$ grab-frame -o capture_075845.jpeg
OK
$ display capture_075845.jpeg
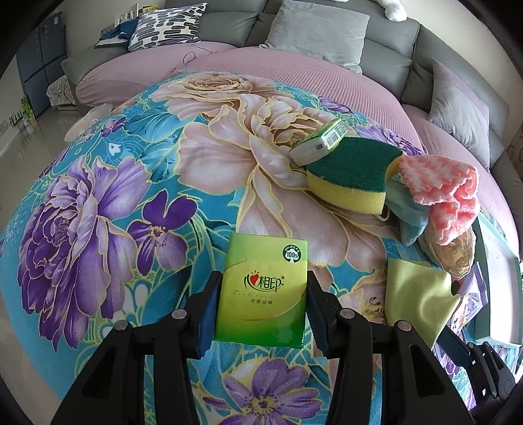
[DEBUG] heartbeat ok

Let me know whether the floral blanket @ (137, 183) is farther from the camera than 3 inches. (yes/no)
Yes.
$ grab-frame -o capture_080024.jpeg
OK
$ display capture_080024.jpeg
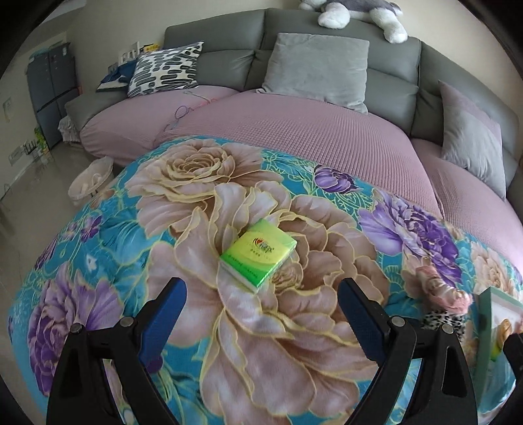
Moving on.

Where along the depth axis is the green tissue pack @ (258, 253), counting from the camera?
7.4 inches.
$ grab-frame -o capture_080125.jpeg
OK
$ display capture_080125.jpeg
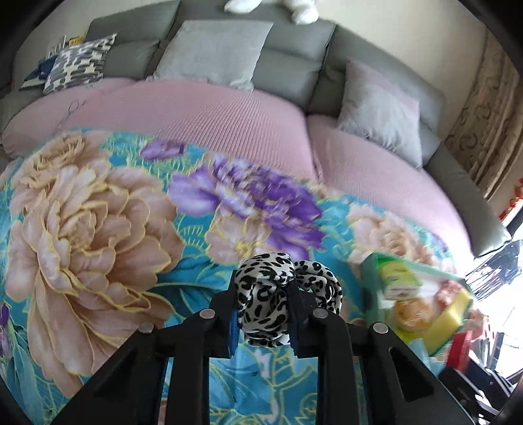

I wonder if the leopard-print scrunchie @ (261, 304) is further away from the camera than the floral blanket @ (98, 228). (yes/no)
No.
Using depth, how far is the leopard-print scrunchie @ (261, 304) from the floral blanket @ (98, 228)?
7.6 inches.
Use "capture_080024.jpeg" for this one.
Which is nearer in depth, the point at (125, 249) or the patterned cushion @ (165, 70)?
The point at (125, 249).
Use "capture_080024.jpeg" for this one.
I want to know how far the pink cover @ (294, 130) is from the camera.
16.3 inches.
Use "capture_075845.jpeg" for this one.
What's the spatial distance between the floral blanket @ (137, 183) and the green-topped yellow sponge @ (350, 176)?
7.9 inches.
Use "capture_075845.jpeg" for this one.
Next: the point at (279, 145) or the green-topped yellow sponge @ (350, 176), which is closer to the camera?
The green-topped yellow sponge @ (350, 176).
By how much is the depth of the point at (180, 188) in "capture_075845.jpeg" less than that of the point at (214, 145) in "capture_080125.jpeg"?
5.8 inches.
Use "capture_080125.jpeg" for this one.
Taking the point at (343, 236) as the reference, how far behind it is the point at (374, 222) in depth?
1.7 inches.
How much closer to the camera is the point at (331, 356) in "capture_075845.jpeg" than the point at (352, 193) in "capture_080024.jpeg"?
8.4 inches.
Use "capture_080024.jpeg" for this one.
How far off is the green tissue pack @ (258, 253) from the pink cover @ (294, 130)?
13.3 inches.
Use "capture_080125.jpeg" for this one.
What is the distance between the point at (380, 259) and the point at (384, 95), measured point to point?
27.7 inches.
